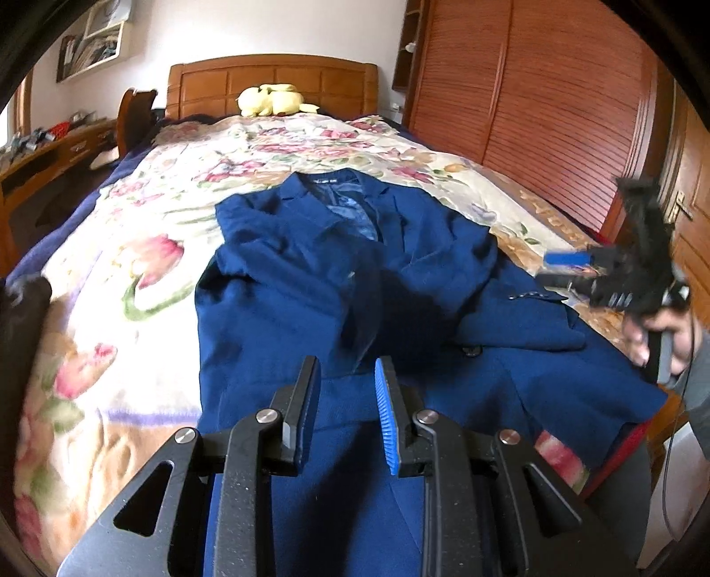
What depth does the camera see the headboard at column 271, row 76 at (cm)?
125.0
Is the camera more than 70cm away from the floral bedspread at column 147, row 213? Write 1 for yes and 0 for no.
0
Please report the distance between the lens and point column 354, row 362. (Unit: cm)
20.2
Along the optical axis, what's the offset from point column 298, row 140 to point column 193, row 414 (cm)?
-82.1
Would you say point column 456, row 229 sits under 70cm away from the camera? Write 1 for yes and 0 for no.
1
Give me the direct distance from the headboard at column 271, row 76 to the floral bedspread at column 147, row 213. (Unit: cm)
148.8
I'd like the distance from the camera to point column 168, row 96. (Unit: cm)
107.0
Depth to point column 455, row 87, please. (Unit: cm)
101.2
